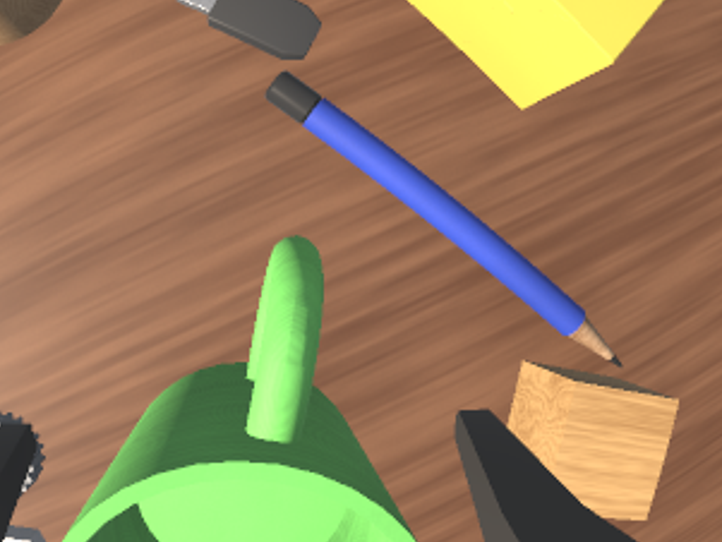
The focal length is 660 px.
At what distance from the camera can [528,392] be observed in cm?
19.6

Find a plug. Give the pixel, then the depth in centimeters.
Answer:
[253,13], 18.1 centimeters

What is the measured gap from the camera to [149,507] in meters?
0.18

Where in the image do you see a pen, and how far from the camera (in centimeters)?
(435, 209), 18.9 centimeters

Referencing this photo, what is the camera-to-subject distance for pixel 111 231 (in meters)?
0.18

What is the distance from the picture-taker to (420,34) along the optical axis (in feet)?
0.65

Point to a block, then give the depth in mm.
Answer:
(596, 435), 171 mm

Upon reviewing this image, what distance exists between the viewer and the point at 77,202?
181 mm

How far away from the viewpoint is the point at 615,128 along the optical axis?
210mm
